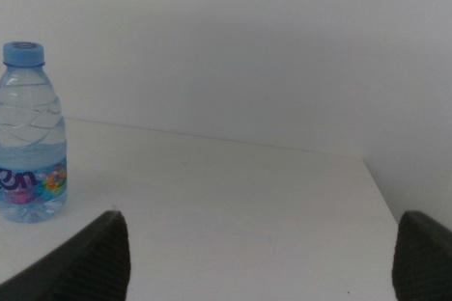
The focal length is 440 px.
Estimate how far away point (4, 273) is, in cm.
35.5
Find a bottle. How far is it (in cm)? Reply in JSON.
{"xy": [25, 125], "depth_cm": 38.0}
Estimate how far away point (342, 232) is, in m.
0.485
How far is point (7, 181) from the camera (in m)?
0.392
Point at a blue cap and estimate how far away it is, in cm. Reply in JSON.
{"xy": [23, 53], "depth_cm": 36.7}
